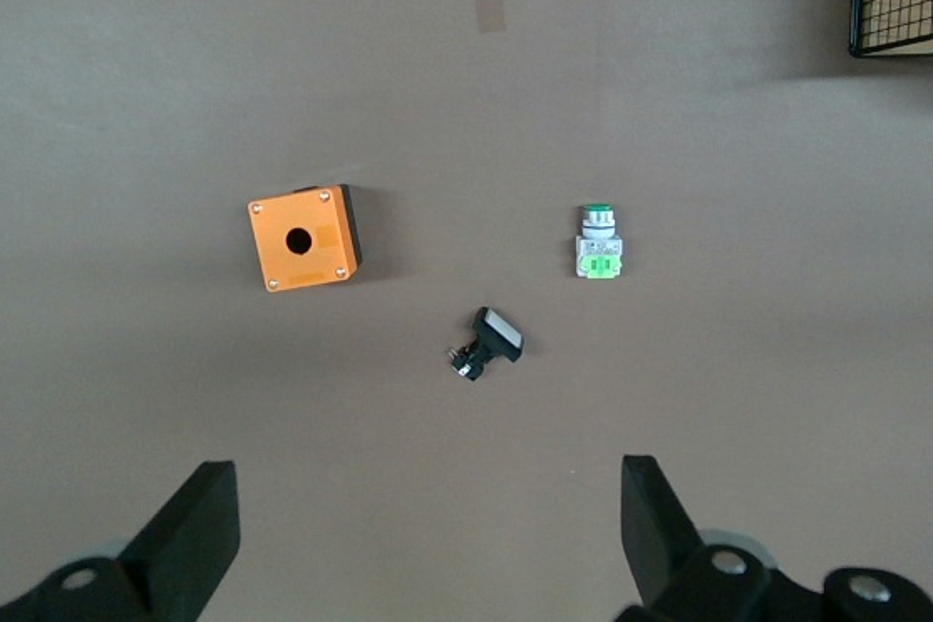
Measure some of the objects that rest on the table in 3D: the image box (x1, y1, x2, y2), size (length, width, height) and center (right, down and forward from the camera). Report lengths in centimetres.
1. green and white push button: [576, 205, 623, 280], [6.2, 3.7, 2.4], [11.8, -6.4, 57.5] cm

